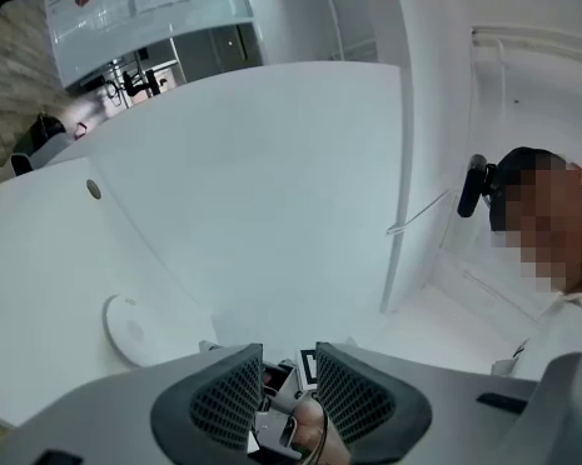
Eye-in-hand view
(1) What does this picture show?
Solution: A gripper's camera looks over a white surface with a round white object on the left, and a person with a blurred-out face is at the right.
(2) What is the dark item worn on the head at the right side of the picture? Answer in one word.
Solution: Cap
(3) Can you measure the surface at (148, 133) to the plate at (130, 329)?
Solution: About 54.9cm.
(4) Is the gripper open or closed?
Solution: It is open.
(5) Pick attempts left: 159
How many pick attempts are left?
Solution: There are 159 pick attempts left.
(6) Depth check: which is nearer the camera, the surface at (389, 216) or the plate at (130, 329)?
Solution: The plate at (130, 329).
